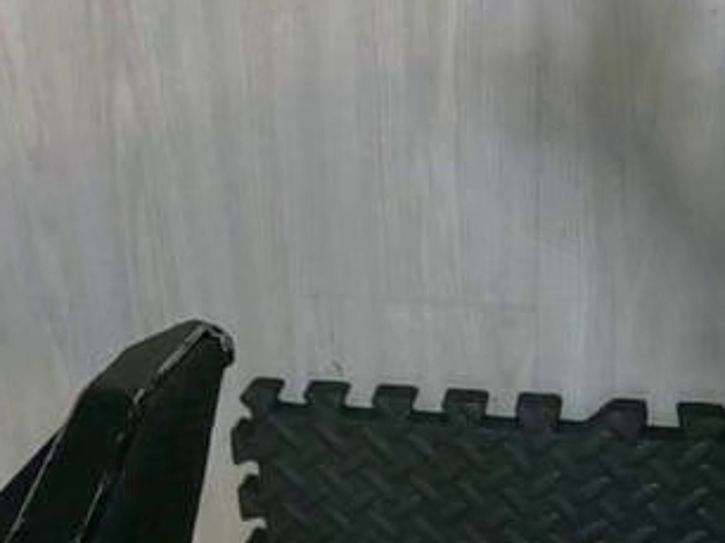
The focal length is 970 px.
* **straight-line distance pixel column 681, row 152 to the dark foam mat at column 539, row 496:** 25.8cm
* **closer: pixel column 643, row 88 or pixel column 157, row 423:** pixel column 157, row 423
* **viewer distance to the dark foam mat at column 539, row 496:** 68.8cm
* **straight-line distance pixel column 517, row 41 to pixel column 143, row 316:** 34.8cm
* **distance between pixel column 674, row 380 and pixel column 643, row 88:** 20.7cm
